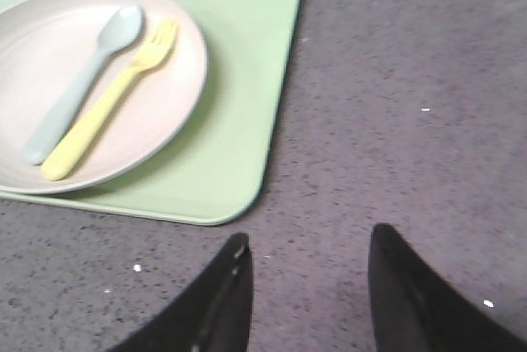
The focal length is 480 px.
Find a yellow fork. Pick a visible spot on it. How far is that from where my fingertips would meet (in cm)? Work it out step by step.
Where the fingertips would meet: pixel (319, 265), depth ≈ 11.7 cm
Yellow fork: pixel (60, 163), depth ≈ 33.2 cm
Forward = object depth − fingertip depth = 33.2 − 11.7 = 21.5 cm
Right of the fingertips ≈ -17.3 cm
Down from the fingertips ≈ -1.1 cm
Distance = √(forward² + right² + down²) = √(21.5² + (-17.3)² + (-1.1)²) = 27.6 cm
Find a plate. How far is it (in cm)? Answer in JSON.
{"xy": [49, 32], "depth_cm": 41.0}
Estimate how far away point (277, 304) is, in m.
0.296
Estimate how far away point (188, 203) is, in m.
0.328
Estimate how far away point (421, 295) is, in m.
0.081
